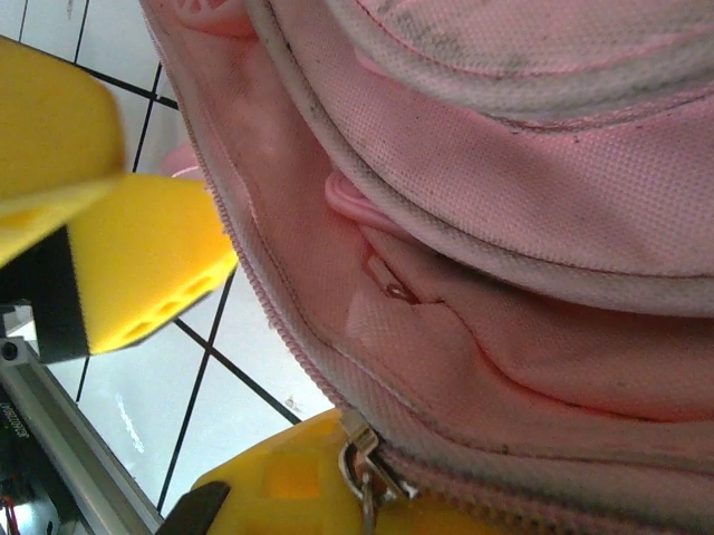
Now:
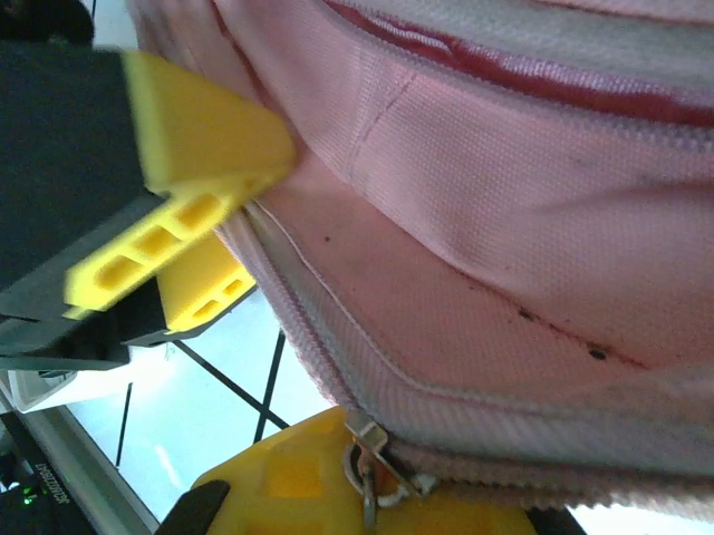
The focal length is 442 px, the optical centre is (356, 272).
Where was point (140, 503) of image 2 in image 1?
[95, 440]
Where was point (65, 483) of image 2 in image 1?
[26, 419]
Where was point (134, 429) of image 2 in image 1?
[94, 369]
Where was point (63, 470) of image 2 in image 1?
[23, 411]
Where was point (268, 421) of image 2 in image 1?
[211, 357]
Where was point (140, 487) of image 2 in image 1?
[95, 422]
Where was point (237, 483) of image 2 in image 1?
on the gripper
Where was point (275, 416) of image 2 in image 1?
[217, 352]
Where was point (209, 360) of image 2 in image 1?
hidden
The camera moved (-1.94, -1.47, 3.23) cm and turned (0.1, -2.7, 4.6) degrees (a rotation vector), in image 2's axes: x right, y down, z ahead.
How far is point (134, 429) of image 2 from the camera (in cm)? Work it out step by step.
Match in image 1: (94, 369)
Lens distortion: small
With the camera's turn undone = (94, 369) rotated by (-0.1, 2.7, -4.6) degrees = (130, 387)
Shift in y = 387 − 429 = -42 px
Pixels from centre = 387 − 272 = 115 px
Depth = (focal length × move down − pixels from centre × move ahead) / shift = (442 × (-1.47) − 115 × 3.23) / (-42) = (-649.74 − 371.45) / (-42) = -1021.19 / (-42) = 24.3 cm
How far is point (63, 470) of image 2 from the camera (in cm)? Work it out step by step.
Match in image 1: (23, 411)
Lens distortion: small
With the camera's turn undone = (23, 411) rotated by (-0.1, 2.7, -4.6) degrees = (66, 432)
Shift in y = 432 − 470 = -38 px
Pixels from centre = 432 − 272 = 160 px
Depth = (focal length × move down − pixels from centre × move ahead) / shift = (442 × (-1.47) − 160 × 3.23) / (-38) = (-649.74 − 516.8) / (-38) = -1166.54 / (-38) = 30.7 cm
